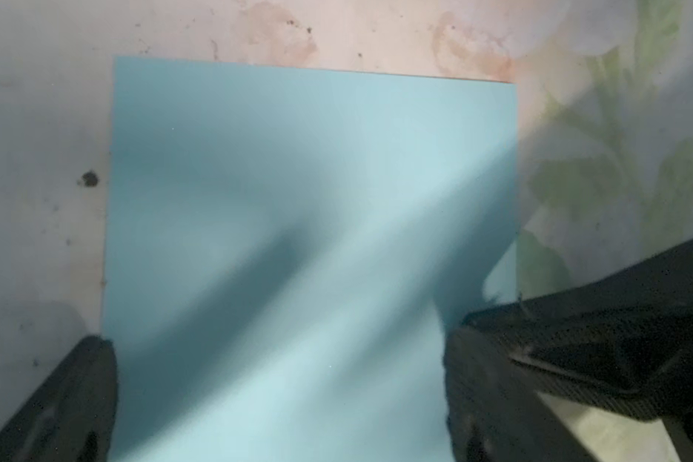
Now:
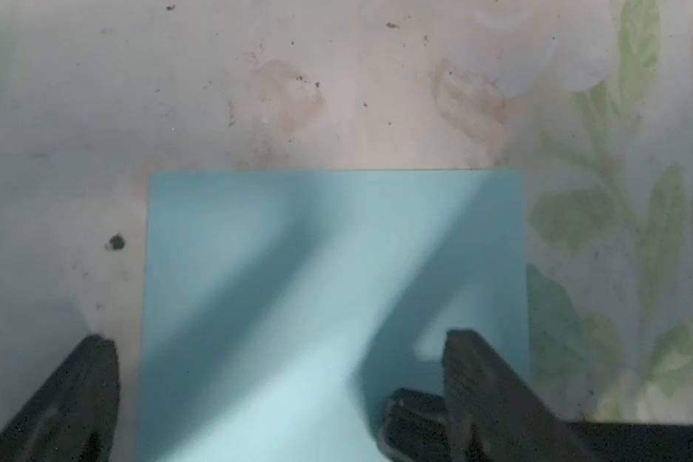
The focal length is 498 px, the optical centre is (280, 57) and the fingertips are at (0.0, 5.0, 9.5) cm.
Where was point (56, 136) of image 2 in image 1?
[27, 66]
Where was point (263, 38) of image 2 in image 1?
out of view
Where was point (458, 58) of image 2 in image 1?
[462, 12]
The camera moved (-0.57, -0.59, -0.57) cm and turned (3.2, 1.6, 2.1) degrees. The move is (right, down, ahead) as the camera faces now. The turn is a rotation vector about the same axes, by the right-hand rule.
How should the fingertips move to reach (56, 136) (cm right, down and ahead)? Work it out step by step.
Same point in image 1: (27, 66)
Lens distortion: small
Corrected for the turn = (27, 66) rotated by (-3.2, -1.6, -2.1) degrees = (9, 104)
Shift in x = 9 − 56 = -47 px
Pixels from centre = 9 − 280 = -271 px
Depth = (focal length × move right − pixels from centre × move ahead) ÷ shift = (498 × (-0.57) − (-271) × (-0.57)) ÷ (-47) = (-283.86 − 154.47) ÷ (-47) = -438.33 ÷ (-47) = 9.3 cm
Right of the camera = (x − centre x) × depth ÷ focal length = (56 − 280) × 9.3 ÷ 498 = -4.2 cm
Down from the camera = (y − centre y) × depth ÷ focal length = (136 − 57) × 9.3 ÷ 498 = 1.5 cm
Offset = (right, down, depth) − fingertips = (-4.2, 1.5, 9.3) − (0.0, 5.0, 9.5) = (-4.2, -3.5, -0.2) cm
Is that point where the fingertips would close? no
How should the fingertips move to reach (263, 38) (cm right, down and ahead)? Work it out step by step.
Same point in image 1: out of view, so can't triangulate
Depth ≈ 11.9 cm
Right of the camera = (x − centre x) × depth ÷ focal length = (263 − 280) × 11.9 ÷ 498 = -0.4 cm
Down from the camera = (y − centre y) × depth ÷ focal length = (38 − 57) × 11.9 ÷ 498 = -0.5 cm
Offset = (right, down, depth) − fingertips = (-0.4, -0.5, 11.9) − (0.0, 5.0, 9.5) = (-0.4, -5.5, 2.4) cm
Is that point where the fingertips would close? no
